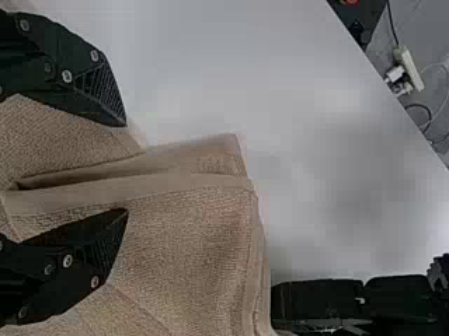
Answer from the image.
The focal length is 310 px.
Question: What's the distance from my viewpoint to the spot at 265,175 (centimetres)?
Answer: The spot at 265,175 sits about 26.5 centimetres away.

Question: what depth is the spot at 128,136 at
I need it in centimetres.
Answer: 22.5 centimetres from the camera.

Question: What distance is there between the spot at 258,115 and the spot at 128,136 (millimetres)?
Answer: Best guess: 102 millimetres.

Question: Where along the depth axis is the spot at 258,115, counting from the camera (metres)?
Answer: Around 0.246 metres.

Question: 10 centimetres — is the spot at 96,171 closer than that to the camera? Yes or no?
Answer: No.

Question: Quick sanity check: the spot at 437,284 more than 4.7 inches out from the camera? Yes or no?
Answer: Yes.

